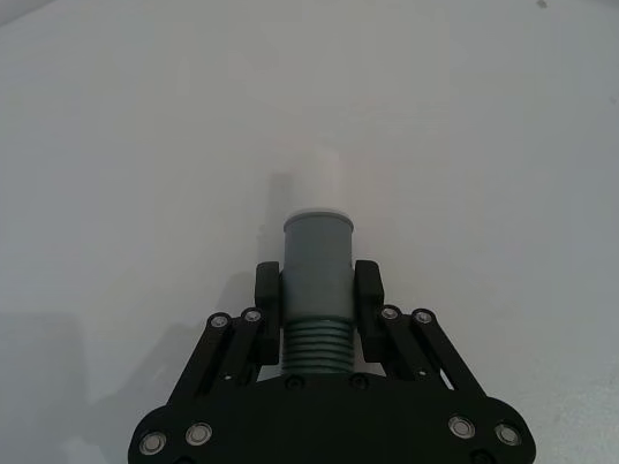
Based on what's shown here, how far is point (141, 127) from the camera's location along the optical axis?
0.23 meters

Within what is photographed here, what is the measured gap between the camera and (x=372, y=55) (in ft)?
0.76

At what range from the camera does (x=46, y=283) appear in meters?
0.19

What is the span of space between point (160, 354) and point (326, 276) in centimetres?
7.4

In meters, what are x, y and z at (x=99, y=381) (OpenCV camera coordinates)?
(-0.080, 0.057, 0.170)

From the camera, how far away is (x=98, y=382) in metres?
0.17

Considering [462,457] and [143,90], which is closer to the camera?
[462,457]

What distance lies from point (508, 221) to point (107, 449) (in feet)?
0.57

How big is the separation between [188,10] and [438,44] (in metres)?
0.15

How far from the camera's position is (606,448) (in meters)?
0.14

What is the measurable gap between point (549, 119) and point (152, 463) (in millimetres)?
203

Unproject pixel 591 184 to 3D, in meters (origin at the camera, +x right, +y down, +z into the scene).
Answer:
(0.115, -0.019, 0.186)

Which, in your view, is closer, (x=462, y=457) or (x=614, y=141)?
(x=462, y=457)

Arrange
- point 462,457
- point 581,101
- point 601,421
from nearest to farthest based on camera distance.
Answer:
point 462,457
point 601,421
point 581,101

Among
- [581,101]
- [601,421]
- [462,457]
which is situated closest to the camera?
[462,457]

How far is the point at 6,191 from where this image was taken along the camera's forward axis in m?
0.22

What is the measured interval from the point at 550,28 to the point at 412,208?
128mm

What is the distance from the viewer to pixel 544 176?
7.46 inches

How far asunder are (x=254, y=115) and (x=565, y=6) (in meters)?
0.17

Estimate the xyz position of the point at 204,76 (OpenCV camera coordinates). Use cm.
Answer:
(-5.6, -8.3, 23.9)

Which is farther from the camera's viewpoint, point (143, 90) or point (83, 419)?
point (143, 90)

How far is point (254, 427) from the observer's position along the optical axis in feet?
0.32

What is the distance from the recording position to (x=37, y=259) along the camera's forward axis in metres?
0.20
